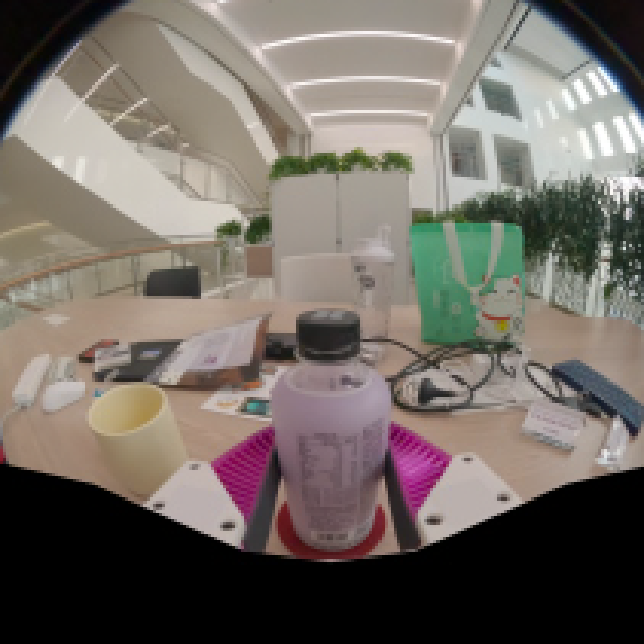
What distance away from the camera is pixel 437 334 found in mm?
529

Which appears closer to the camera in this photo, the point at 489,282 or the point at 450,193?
the point at 489,282

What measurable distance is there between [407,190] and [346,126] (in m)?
4.41

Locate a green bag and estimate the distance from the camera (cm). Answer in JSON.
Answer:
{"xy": [468, 279], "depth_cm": 47.0}

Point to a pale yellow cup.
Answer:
(126, 425)

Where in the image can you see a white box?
(557, 425)

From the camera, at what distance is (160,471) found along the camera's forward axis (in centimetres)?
17.6

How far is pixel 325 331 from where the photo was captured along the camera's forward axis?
0.10 m

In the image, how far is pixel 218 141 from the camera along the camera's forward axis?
4.35 m

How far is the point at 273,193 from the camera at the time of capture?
288.2cm

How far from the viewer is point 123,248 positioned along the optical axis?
3049mm

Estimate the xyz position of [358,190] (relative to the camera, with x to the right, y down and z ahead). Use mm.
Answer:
(400, -1468, 2712)

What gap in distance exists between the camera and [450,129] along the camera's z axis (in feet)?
14.96

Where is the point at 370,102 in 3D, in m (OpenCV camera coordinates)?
(1.094, -5.177, 4.561)

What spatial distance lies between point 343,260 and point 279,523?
0.95 m

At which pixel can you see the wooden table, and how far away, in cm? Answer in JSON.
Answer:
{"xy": [221, 431], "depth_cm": 28.7}

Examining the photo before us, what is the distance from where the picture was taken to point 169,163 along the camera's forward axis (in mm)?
3516

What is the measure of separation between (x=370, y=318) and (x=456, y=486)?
46.9 centimetres

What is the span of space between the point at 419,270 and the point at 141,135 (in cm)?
482.3

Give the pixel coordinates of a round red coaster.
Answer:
[297, 547]

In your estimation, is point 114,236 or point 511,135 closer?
point 114,236

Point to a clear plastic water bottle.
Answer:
(331, 437)

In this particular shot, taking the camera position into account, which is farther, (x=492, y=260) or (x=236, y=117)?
(x=236, y=117)
